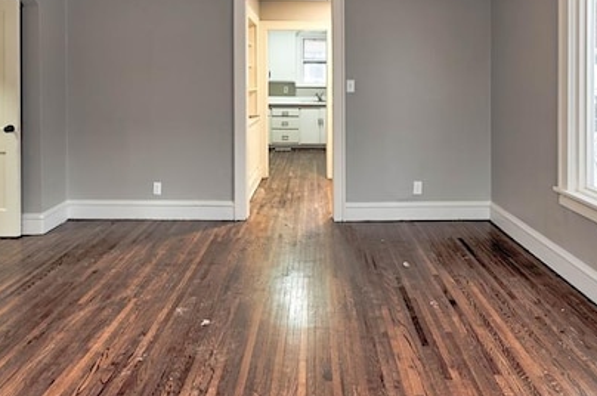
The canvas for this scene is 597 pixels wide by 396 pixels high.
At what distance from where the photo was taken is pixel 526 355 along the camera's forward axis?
277 centimetres

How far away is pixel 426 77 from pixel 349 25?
0.83m

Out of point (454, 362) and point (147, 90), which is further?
point (147, 90)

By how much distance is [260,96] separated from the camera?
8067 mm

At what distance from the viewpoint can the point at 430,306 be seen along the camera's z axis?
3427mm

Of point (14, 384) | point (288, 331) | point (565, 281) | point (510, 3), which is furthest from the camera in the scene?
point (510, 3)

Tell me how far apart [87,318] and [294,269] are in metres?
1.40

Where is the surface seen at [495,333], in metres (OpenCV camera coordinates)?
(0.96, 0.65, 3.03)

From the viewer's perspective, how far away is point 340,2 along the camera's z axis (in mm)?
5461

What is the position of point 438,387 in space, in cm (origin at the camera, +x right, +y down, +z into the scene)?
(55, 75, 249)

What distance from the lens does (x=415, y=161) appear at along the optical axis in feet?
18.6

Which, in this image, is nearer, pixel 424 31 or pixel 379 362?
pixel 379 362

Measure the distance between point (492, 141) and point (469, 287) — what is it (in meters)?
2.19

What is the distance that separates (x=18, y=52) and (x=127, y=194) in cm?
153

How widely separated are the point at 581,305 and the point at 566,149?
1009 millimetres

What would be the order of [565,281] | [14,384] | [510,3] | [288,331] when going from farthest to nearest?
[510,3] → [565,281] → [288,331] → [14,384]

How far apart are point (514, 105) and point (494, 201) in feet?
3.29

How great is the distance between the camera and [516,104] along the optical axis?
4.88 meters

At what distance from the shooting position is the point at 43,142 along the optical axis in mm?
5195

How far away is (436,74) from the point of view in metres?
5.57

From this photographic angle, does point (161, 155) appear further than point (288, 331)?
Yes

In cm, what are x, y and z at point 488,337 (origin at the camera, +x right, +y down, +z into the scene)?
(91, 66, 298)

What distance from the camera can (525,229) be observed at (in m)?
4.68
